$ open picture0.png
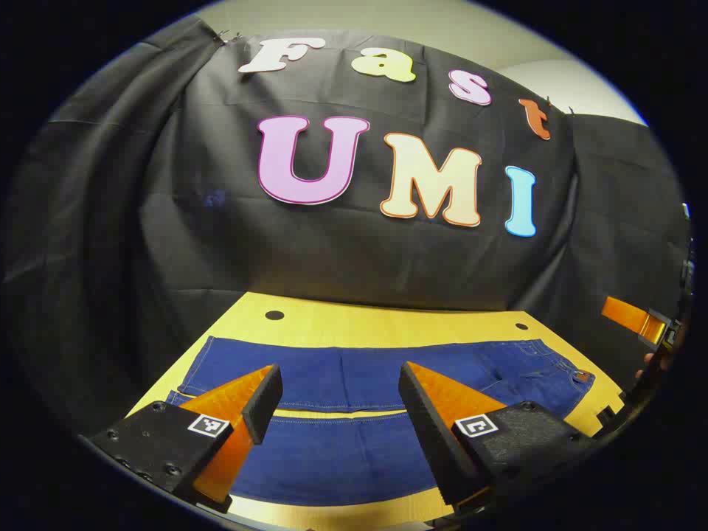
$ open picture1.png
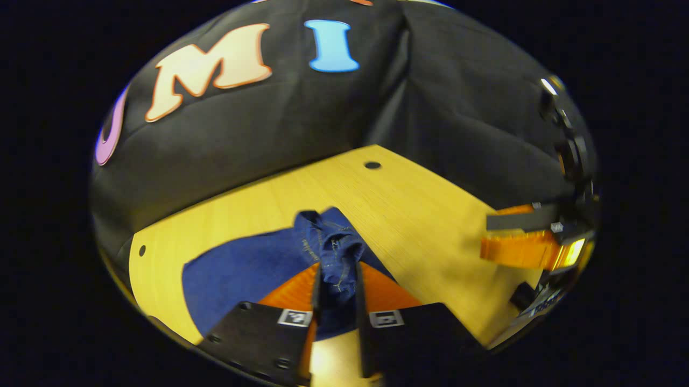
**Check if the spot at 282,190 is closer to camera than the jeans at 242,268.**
Nope.

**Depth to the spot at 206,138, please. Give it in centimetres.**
31.2 cm from the camera.

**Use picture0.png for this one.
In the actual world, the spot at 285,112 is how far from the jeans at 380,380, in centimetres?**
Roughly 77.0 cm in a straight line.

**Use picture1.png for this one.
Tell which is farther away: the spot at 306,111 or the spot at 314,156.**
Probably the spot at 314,156.

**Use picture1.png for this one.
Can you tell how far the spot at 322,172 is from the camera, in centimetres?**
Roughly 53.1 cm from the viewpoint.

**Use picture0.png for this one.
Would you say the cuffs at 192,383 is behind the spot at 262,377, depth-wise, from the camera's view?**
Yep.

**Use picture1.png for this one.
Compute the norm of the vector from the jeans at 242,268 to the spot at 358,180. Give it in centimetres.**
My estimate is 39.6 cm.

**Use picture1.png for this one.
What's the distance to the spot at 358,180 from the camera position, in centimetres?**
Roughly 50.0 cm.

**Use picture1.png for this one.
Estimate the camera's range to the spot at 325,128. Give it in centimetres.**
50.7 cm.

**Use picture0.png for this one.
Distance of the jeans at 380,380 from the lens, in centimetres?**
I'd say 37.2 cm.

